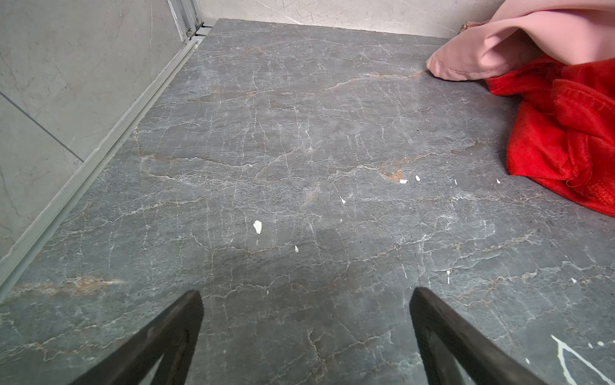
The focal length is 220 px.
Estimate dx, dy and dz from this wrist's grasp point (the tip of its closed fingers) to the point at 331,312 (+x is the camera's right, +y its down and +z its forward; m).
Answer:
(0.016, 0.025, 0.042)

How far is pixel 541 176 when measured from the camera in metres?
0.185

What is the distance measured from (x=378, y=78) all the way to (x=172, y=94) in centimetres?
25.0

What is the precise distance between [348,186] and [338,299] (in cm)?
8.4

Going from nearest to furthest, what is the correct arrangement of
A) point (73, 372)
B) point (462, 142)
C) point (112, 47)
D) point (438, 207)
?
point (73, 372) < point (438, 207) < point (462, 142) < point (112, 47)

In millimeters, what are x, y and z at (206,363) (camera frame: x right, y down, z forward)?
(-57, 94, 121)

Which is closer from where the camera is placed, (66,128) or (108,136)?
(66,128)

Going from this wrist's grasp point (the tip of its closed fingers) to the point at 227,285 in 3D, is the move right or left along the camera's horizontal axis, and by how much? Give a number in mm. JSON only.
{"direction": "left", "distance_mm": 52}

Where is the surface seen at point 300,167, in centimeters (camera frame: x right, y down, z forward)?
(-0.6, -1.4, 19.7)

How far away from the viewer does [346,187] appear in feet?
0.610

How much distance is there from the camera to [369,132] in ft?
0.732

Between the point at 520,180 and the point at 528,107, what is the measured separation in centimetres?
8.0

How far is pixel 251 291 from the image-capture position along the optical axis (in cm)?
14.2

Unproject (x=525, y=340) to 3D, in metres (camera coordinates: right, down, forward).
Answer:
(0.132, 0.088, 0.130)

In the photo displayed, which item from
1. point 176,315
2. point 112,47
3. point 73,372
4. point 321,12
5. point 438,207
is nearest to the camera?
point 176,315

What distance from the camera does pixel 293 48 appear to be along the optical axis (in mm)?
312

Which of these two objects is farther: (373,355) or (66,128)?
(66,128)

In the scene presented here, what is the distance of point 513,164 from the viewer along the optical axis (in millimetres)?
193

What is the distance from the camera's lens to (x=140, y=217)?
6.62 inches

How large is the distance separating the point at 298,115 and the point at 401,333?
19.7cm

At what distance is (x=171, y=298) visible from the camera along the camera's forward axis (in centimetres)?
13.9

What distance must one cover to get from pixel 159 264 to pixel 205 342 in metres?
0.059

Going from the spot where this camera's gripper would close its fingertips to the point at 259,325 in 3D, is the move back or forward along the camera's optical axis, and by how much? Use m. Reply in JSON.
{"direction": "forward", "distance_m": 0.037}

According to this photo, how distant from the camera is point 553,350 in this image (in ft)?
0.419

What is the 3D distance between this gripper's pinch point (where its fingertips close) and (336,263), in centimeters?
6.2

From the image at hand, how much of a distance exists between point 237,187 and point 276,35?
26.2 centimetres
